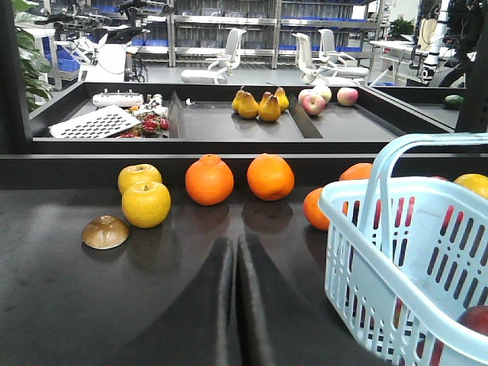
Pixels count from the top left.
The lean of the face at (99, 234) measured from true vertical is 60 degrees.
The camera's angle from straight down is 65 degrees.
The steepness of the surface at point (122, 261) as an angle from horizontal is 0 degrees.
